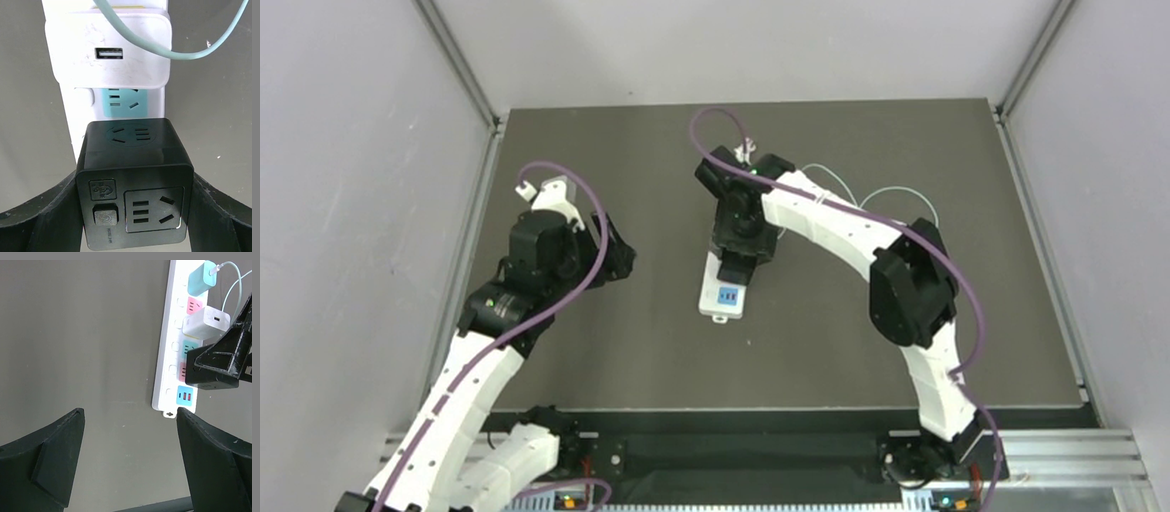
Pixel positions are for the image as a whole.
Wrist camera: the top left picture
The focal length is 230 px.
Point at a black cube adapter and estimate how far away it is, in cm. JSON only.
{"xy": [134, 192], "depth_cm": 11.4}
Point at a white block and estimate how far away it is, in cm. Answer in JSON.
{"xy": [108, 52], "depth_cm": 10.0}
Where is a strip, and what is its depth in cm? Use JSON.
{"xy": [79, 119], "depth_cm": 18.6}
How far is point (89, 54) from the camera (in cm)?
10.0
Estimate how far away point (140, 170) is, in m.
0.11
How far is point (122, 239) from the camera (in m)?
0.13
